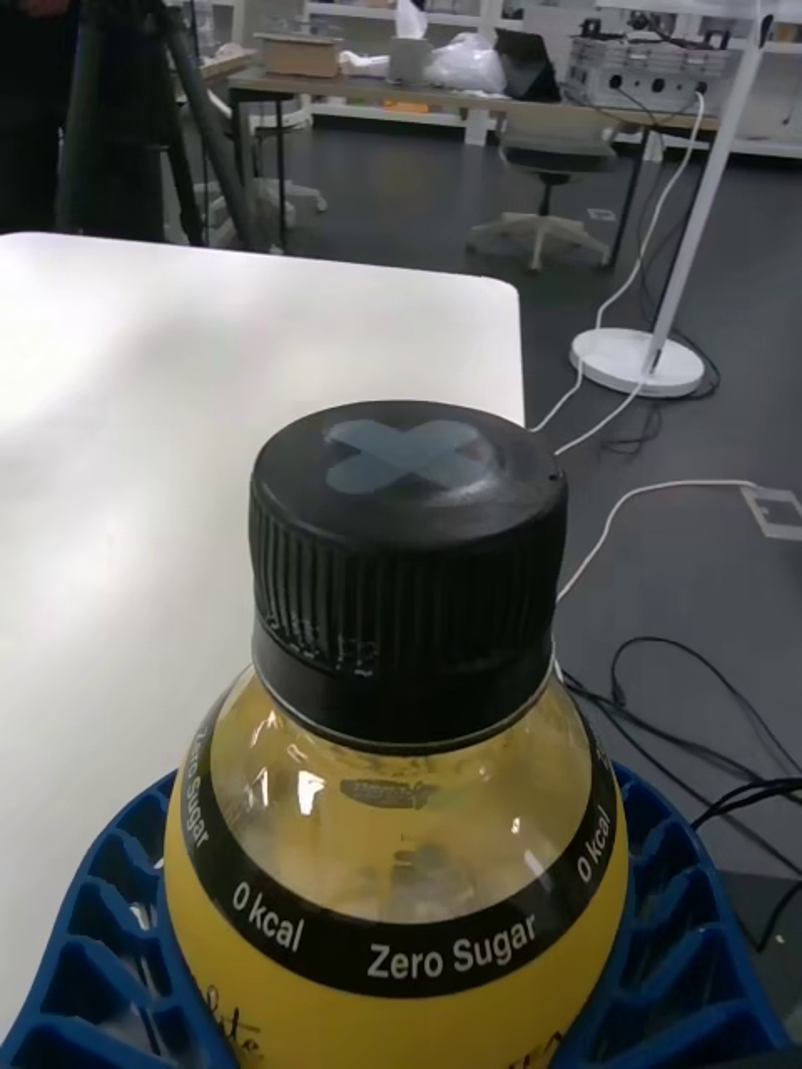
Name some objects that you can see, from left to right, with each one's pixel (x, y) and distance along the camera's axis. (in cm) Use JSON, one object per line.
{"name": "black tripod", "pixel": [156, 29], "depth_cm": 112.4}
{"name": "cardboard box", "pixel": [291, 54], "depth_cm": 218.0}
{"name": "white plastic bag", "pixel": [351, 62], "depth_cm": 228.1}
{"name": "white plastic bag", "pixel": [470, 60], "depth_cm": 214.4}
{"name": "office chair", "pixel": [563, 146], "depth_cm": 271.7}
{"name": "black cable", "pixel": [619, 694], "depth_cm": 121.4}
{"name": "white lamp stand", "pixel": [620, 359], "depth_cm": 222.1}
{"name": "black cable", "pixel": [761, 942], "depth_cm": 66.0}

